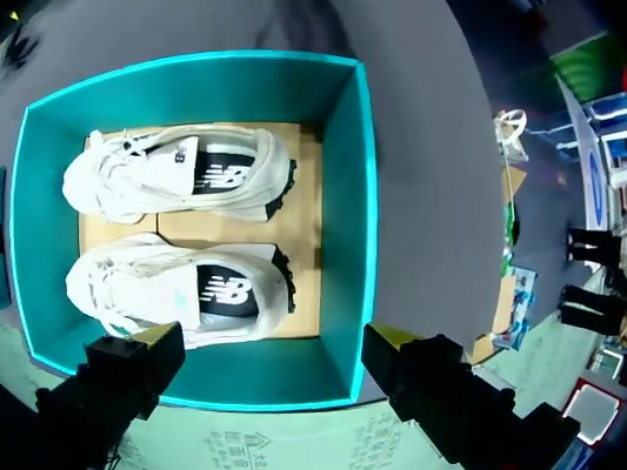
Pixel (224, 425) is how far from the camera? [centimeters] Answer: Looks like 83 cm.
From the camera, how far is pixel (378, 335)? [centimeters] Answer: Its depth is about 9 cm.
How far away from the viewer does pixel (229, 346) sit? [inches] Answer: About 11 in from the camera.
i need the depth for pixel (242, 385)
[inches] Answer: The camera is 8 in from pixel (242, 385).
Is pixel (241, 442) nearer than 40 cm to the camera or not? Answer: No.
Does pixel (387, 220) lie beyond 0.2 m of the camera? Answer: Yes.
